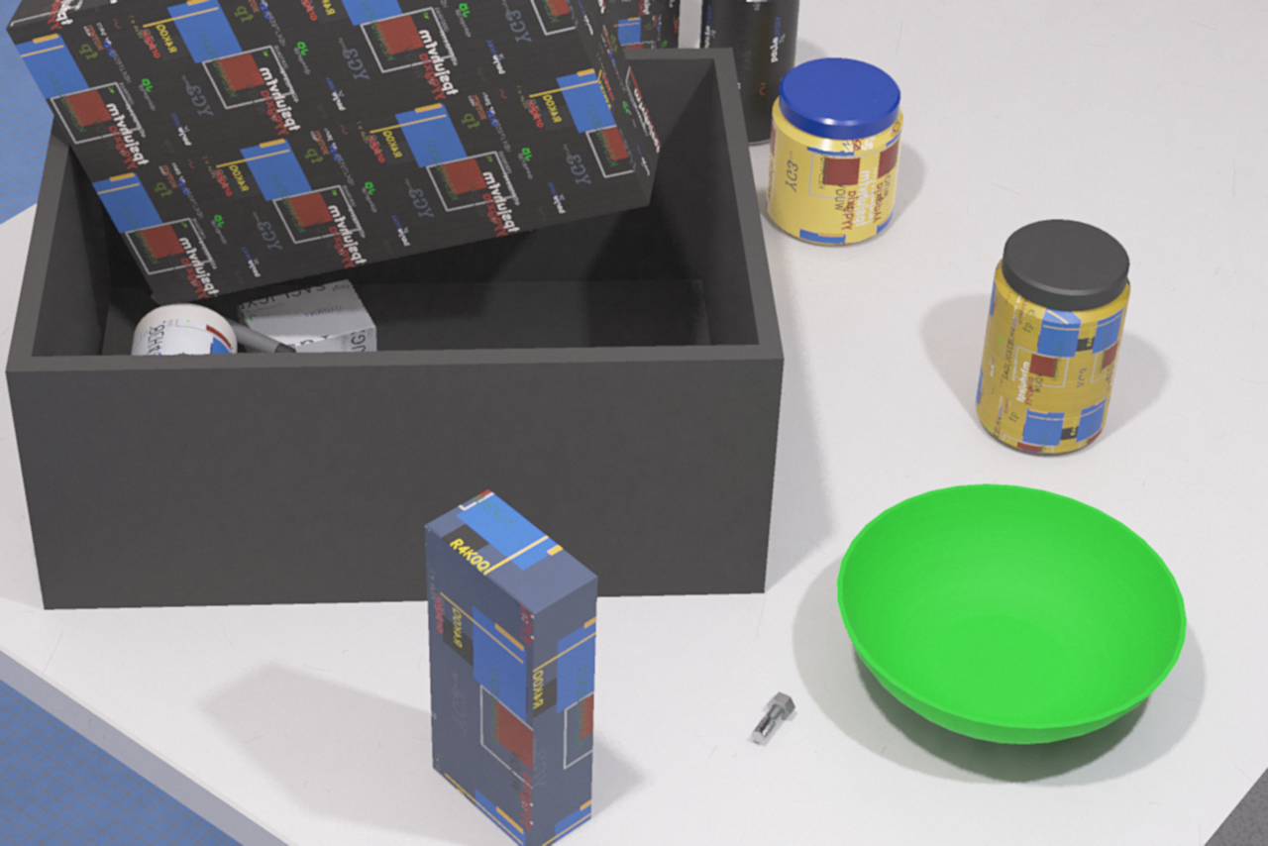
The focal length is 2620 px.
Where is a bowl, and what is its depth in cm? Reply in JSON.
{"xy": [1010, 611], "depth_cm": 146.0}
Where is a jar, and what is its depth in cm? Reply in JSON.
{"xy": [834, 151], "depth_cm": 167.0}
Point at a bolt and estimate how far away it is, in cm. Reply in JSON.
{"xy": [773, 716], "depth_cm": 138.7}
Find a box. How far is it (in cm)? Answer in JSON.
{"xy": [313, 319], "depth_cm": 160.1}
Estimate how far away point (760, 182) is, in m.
1.777
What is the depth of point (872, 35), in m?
1.925
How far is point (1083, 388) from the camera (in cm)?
153.4
